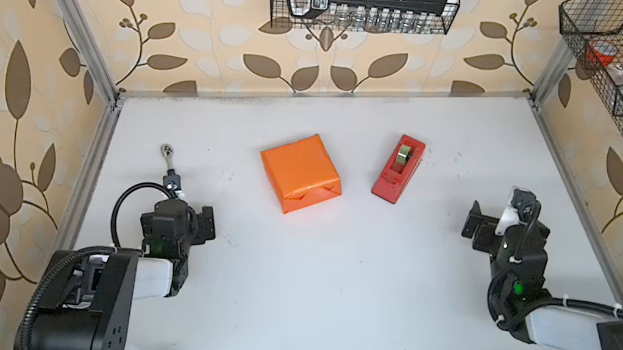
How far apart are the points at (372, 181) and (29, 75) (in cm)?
76.8
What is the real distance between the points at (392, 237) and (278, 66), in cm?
52.8
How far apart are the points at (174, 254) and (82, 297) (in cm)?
23.6
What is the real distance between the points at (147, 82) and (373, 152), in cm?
64.5
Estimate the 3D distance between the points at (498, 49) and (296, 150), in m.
0.581
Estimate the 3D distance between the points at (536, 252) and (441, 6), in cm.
47.2
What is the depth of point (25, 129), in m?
0.898
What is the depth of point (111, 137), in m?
1.156
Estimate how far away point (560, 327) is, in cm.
58.8
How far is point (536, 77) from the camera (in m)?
1.215
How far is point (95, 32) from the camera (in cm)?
111.6
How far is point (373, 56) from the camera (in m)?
1.159
